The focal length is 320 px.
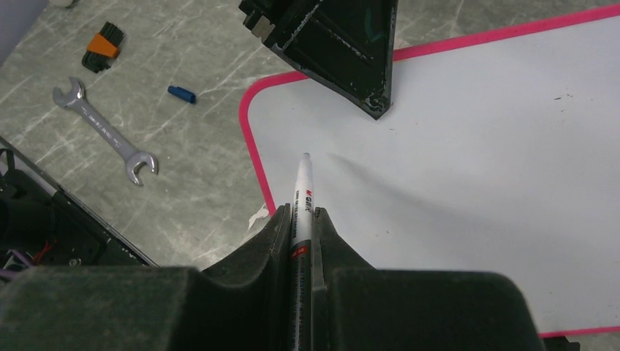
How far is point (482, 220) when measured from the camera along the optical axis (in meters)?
0.236

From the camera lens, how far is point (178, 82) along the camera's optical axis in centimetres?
44.3

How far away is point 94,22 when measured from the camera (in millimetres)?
491

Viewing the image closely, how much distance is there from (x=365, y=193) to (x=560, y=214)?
0.143 meters

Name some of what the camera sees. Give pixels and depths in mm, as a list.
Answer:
- wrench (105, 131): 440 mm
- cap (181, 94): 429 mm
- white marker (302, 194): 145 mm

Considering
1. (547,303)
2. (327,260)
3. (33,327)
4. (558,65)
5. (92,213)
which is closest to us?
(33,327)

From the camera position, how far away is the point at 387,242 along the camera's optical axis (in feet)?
0.816

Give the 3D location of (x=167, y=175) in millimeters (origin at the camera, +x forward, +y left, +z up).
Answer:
(418, 197, -1)

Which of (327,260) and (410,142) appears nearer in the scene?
(327,260)

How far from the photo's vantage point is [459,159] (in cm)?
21.5

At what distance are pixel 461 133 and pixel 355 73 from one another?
0.086 meters

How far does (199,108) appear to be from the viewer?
16.89 inches

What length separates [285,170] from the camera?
0.742ft

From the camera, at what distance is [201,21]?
457 millimetres

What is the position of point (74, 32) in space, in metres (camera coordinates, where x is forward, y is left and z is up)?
(0.494, 0.381, 0.223)

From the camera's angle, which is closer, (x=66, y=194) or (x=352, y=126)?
(x=352, y=126)

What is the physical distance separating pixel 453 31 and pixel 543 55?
0.237 meters

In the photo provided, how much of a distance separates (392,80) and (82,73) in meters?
0.498
